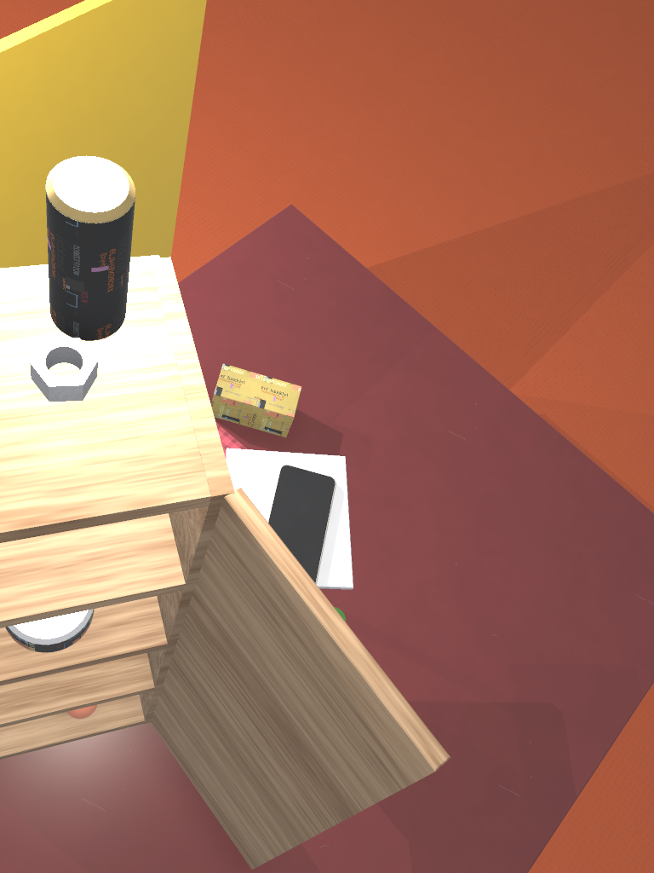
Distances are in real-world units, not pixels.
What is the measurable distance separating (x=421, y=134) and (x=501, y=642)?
2.09 m

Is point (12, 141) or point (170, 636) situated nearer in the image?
point (170, 636)

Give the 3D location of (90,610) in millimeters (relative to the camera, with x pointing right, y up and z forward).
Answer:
(-224, -165, 898)

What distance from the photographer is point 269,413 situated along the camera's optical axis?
56.86 inches

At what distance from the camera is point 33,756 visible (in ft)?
3.91

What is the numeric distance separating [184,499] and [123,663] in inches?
20.39

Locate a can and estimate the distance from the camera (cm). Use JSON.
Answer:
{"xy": [88, 245], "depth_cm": 58.2}

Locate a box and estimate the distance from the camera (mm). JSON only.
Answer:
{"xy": [255, 401], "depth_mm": 1438}

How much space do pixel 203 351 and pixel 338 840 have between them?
76.1 cm

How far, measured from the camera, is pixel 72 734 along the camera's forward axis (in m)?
1.20

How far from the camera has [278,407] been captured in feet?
4.73

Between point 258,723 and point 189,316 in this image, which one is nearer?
point 258,723

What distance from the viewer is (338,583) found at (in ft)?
3.83

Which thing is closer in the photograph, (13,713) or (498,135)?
(13,713)

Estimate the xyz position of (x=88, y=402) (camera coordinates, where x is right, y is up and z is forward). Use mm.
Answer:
(-164, 23, 652)

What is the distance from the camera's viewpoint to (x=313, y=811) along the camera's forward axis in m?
0.84

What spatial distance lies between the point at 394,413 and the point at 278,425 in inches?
8.31

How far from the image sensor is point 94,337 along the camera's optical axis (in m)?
0.67

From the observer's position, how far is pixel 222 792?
1.10 m
